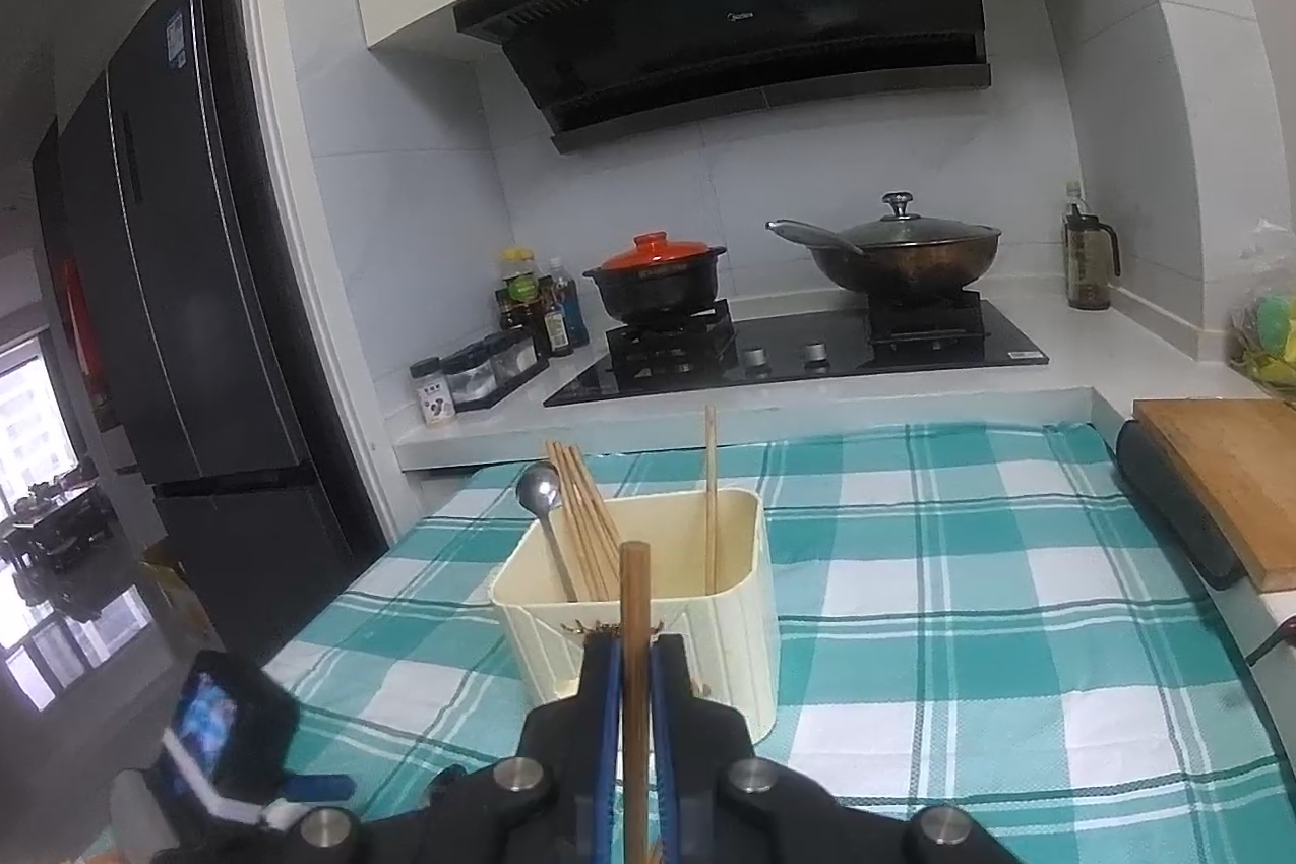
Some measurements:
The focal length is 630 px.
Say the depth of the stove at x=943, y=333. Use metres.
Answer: 0.824m
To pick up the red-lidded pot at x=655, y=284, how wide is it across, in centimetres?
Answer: 21.2cm
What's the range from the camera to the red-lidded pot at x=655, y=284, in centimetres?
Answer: 96.2cm
